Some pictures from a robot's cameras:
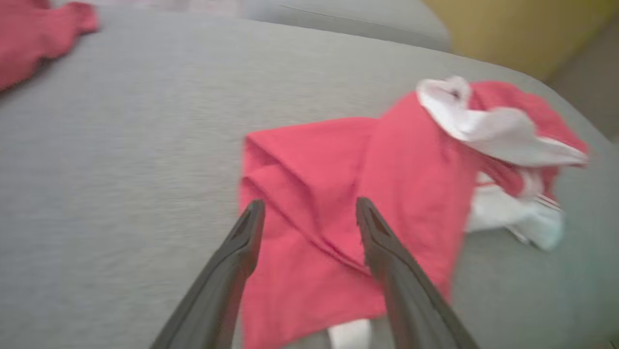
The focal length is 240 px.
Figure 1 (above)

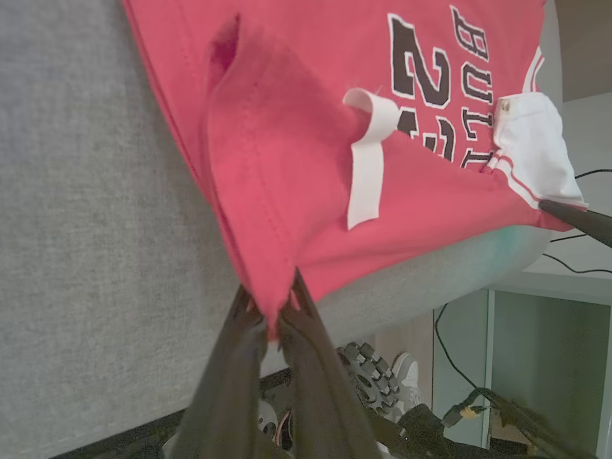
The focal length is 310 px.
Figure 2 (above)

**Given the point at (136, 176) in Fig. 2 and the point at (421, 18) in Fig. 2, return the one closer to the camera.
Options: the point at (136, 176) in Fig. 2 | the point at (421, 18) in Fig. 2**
the point at (136, 176) in Fig. 2

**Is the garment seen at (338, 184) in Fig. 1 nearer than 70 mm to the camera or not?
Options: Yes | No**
No

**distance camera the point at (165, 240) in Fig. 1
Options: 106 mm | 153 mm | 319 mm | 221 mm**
153 mm

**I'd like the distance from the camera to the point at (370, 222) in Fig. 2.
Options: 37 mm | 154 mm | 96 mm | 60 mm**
154 mm

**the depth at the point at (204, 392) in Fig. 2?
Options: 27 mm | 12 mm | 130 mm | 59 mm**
59 mm

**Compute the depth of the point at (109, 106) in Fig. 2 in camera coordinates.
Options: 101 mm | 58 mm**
101 mm

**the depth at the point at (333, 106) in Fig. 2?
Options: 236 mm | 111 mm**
111 mm

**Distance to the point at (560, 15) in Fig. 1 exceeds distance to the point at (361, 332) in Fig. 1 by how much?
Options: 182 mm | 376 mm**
376 mm

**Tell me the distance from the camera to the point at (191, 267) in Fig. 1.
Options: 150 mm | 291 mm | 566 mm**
150 mm

